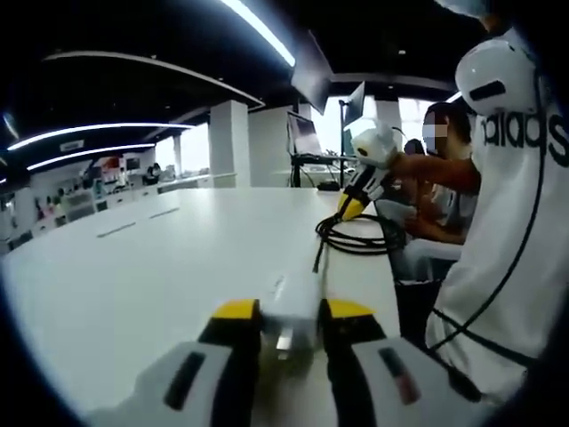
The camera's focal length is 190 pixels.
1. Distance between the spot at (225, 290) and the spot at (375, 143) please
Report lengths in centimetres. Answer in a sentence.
The vector from the spot at (225, 290) to the spot at (375, 143) has a length of 32.2 centimeters.
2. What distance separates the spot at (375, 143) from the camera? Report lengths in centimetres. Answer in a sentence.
From the viewpoint of this photo, the spot at (375, 143) is 29.3 centimeters away.
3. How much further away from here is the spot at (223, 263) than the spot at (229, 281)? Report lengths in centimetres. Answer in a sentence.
With the spot at (229, 281) set to zero depth, the spot at (223, 263) sits at 3.6 centimeters.
